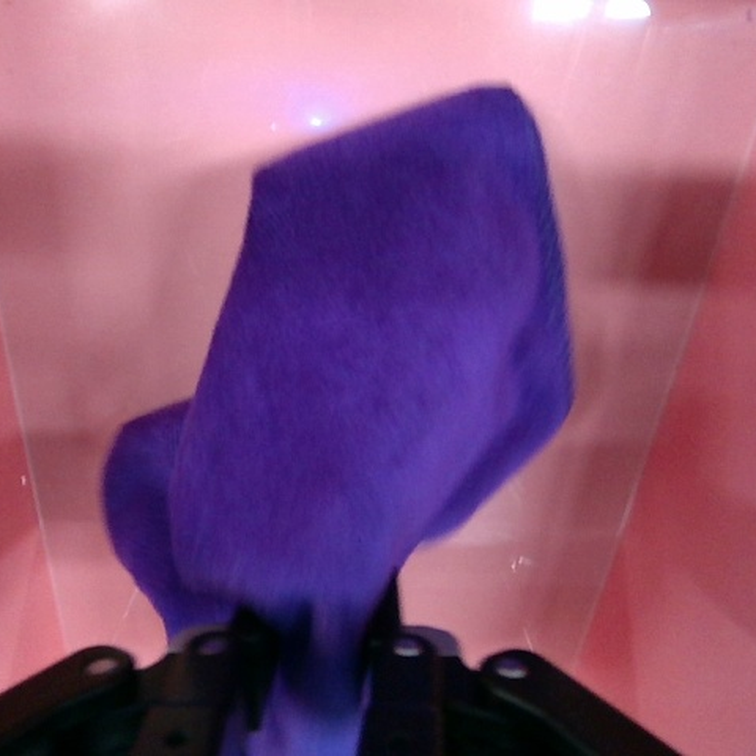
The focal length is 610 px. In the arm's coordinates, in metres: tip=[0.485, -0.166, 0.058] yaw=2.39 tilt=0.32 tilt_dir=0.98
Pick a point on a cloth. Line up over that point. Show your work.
Cloth: at (386, 374)
Where the gripper would land: (330, 602)
Offset right in the picture ~ 0.015 m
Offset up in the picture ~ 0.066 m
Picture right, in the arm's axes = (cos(yaw), sin(yaw)) = (cos(2.39), sin(2.39)) = (-0.731, 0.683)
Picture up, in the arm's axes = (-sin(yaw), cos(yaw)) = (-0.683, -0.731)
Move = offset right * picture right + offset up * picture up = 0.015 * (-0.731, 0.683) + 0.066 * (-0.683, -0.731) = (-0.056, -0.038) m
Goal = tip + move = (0.485, -0.166) + (-0.056, -0.038) = (0.429, -0.204) m
Length of the move = sqrt((-0.056)**2 + (-0.038)**2) = 0.068 m
Lined up already (within 0.02 m)? 0.068 >= 0.02, so no
